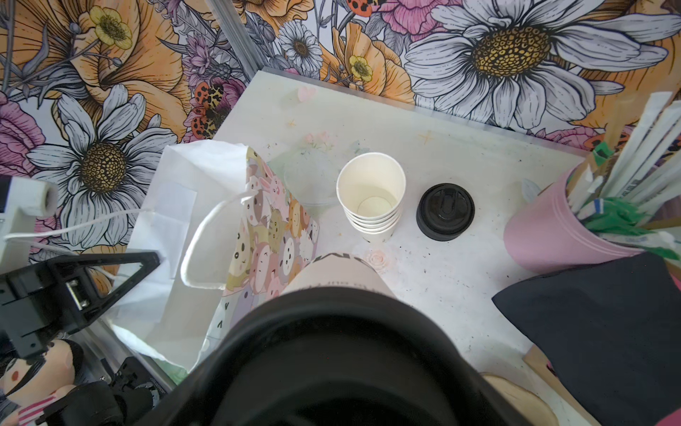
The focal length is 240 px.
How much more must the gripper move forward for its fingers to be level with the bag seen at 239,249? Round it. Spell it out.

Twelve centimetres

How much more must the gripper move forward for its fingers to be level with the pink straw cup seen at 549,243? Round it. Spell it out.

Twenty centimetres

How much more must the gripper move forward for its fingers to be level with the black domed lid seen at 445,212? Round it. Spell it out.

Thirty centimetres

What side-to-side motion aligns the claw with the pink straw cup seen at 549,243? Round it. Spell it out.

Right twenty-seven centimetres

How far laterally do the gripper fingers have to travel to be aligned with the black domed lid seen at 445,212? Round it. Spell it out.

Right eighteen centimetres

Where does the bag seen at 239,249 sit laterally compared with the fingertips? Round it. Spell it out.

Left nine centimetres

